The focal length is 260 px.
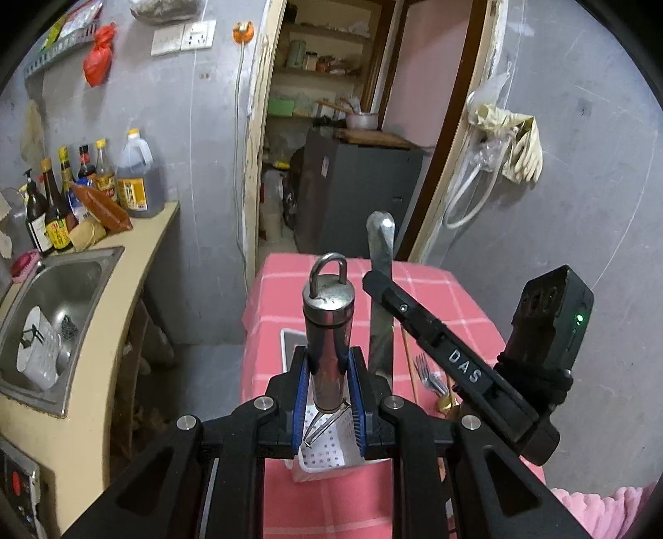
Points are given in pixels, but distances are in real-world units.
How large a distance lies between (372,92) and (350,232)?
3.868 ft

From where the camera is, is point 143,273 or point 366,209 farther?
point 366,209

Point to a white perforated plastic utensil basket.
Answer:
[327,458]

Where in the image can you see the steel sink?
(49, 315)

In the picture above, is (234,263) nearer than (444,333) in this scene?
No

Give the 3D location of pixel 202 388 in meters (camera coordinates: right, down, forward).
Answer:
(-0.557, 0.443, 0.979)

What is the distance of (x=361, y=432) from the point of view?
67mm

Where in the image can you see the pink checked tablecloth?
[427,299]

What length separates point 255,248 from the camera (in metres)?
0.865

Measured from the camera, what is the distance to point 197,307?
0.962 m

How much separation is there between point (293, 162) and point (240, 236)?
1056 millimetres

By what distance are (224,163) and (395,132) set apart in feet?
4.190

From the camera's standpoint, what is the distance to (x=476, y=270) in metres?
0.896

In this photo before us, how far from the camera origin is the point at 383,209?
4.235 ft

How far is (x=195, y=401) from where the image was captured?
92.6 centimetres

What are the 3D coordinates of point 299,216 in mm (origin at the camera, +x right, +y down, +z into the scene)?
(-189, -490, 1668)

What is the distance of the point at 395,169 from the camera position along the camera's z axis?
1.147 m

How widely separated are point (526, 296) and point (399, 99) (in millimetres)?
1714

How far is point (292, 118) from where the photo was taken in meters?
1.593

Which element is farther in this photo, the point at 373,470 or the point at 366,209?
the point at 366,209
